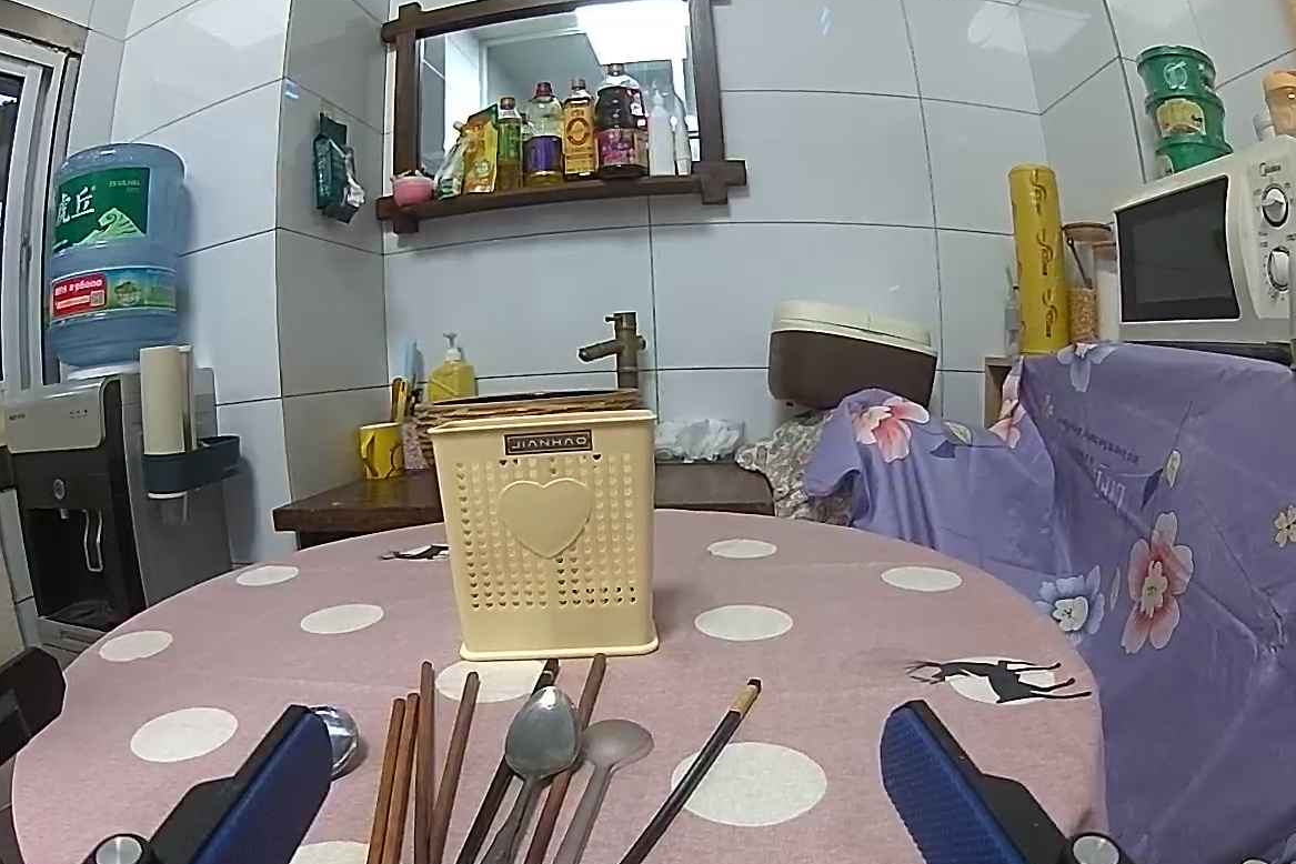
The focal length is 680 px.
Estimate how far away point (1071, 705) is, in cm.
31.0
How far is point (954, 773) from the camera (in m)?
0.084
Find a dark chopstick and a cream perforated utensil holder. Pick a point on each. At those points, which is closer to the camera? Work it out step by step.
Dark chopstick: pixel (747, 696), depth ≈ 36.9 cm
Cream perforated utensil holder: pixel (550, 495), depth ≈ 42.2 cm
Compare the depths: 36.9 < 42.2
Answer: dark chopstick
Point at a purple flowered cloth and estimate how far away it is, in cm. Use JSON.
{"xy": [1167, 521], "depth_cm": 57.9}
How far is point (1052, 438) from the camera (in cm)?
93.6
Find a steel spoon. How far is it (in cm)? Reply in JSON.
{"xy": [612, 741], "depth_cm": 33.1}
